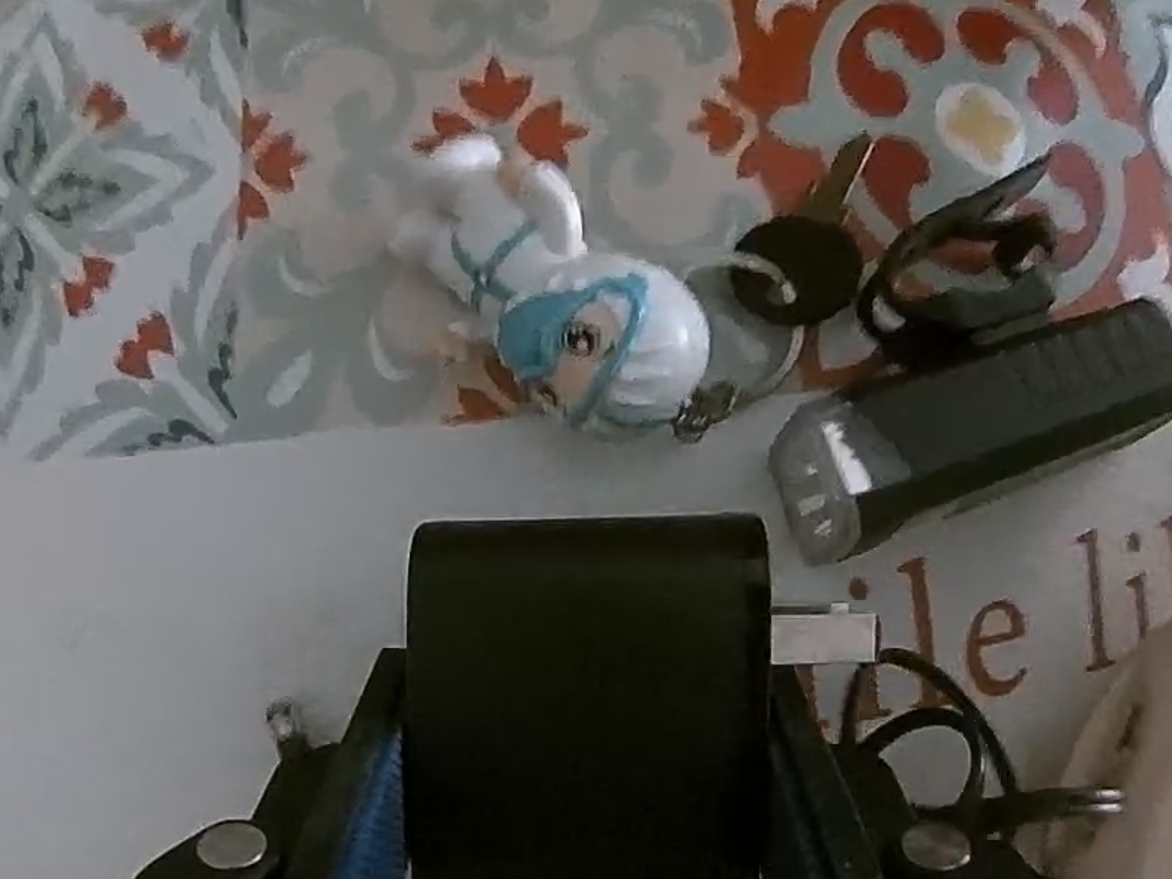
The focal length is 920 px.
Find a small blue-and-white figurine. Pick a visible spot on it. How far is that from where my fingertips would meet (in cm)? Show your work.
Where the fingertips would meet: pixel (579, 684), depth ≈ 13.1 cm
Small blue-and-white figurine: pixel (595, 335), depth ≈ 12.3 cm
Forward = object depth - fingertip depth = 12.3 - 13.1 = -0.8 cm
Right of the fingertips ≈ 0.2 cm
Down from the fingertips ≈ -4.9 cm
Straight-line distance = √(forward² + right² + down²) = √((-0.8)² + 0.2² + (-4.9)²) = 5.0 cm
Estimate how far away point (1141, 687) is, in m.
0.12
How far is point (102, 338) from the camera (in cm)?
14.4
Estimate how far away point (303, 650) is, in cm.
13.8
